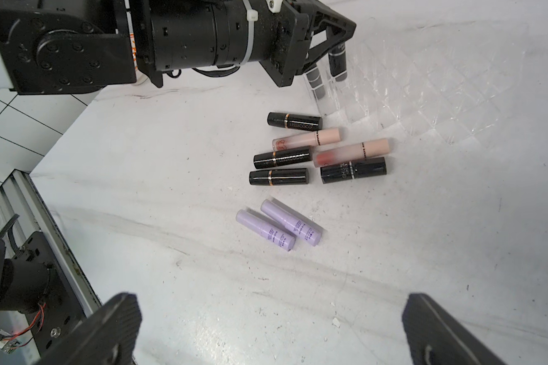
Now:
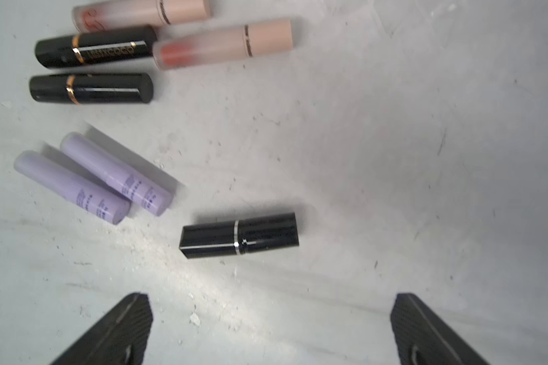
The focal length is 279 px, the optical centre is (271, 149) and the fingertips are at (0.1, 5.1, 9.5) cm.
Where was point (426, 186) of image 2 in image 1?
[494, 231]
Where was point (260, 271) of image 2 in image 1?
[380, 288]
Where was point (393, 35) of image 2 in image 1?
[451, 143]
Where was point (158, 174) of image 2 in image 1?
[312, 223]
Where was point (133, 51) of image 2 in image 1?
[302, 158]
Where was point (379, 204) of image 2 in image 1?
[462, 243]
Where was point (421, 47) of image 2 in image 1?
[471, 148]
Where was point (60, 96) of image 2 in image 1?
[264, 181]
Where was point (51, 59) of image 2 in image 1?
[260, 164]
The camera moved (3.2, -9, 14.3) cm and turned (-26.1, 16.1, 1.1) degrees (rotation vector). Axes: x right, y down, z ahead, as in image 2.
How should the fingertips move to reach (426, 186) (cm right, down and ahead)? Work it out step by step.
In image 1: (494, 231)
Lens distortion: small
Without the rotation = (494, 231) rotated by (26.1, -16.1, -1.1) degrees = (383, 95)
Shift in y = 95 - 186 = -91 px
Pixels from centre = 95 - 149 = -54 px
Depth = (focal length × move down - pixels from centre × move ahead) / shift = (279 × (-9) - (-54) × 14.3) / (-91) = (-2511 - (-772.2)) / (-91) = -1738.8 / (-91) = 19.1 cm
Right of the camera = (x - centre x) × depth / focal length = (426 - 271) × 19.1 / 279 = 10.6 cm
Down from the camera = (y - centre y) × depth / focal length = (186 - 149) × 19.1 / 279 = 2.5 cm
From the fingertips = (right, down, depth) - fingertips = (10.6, 2.5, 19.1) - (0.1, 5.1, 9.5) = (10.5, -2.6, 9.6) cm
Between the fingers? no
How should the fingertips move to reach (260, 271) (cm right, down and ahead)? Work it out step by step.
In image 1: (380, 288)
Lens distortion: small
Without the rotation = (380, 288) rotated by (26.1, -16.1, -1.1) degrees = (290, 145)
Shift in y = 145 - 271 = -126 px
Pixels from centre = 145 - 149 = -4 px
Depth = (focal length × move down - pixels from centre × move ahead) / shift = (279 × (-9) - (-4) × 14.3) / (-126) = (-2511 - (-57.2)) / (-126) = -2453.8 / (-126) = 19.5 cm
Right of the camera ≈ -0.8 cm
Down from the camera ≈ 7.9 cm
From the fingertips = (right, down, depth) - fingertips = (-0.8, 7.9, 19.5) - (0.1, 5.1, 9.5) = (-0.9, 2.8, 10.0) cm
Between the fingers? no
